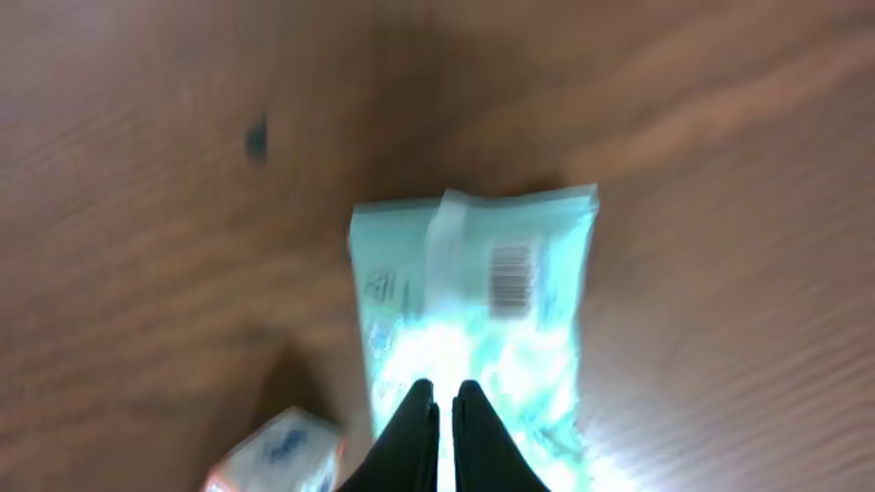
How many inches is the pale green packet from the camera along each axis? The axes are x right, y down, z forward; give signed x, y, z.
0.3, 0.2, 5.5
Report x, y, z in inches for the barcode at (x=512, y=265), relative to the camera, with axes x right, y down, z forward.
0.9, 0.2, 5.5
